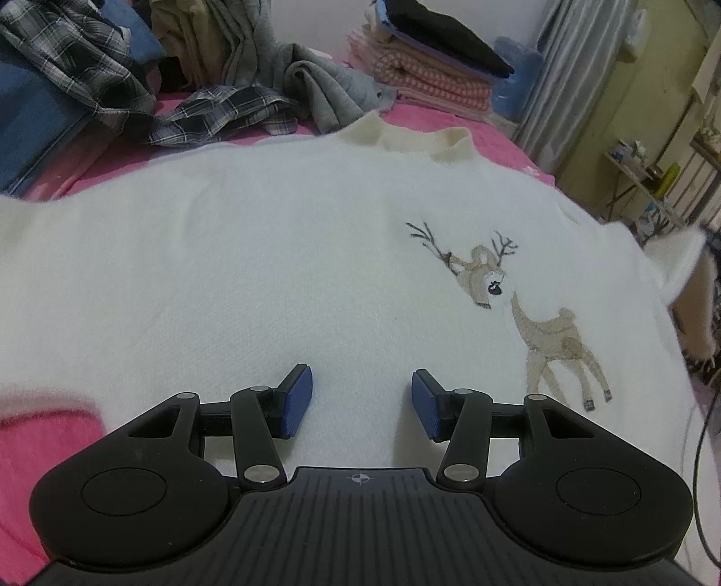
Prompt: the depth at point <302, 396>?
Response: 12.9 cm or so.

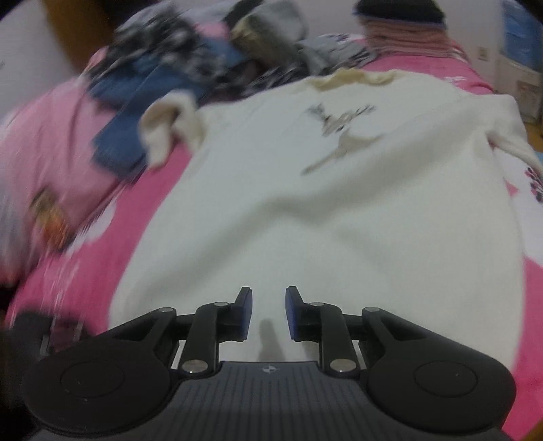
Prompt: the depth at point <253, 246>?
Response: 25.2 cm or so.

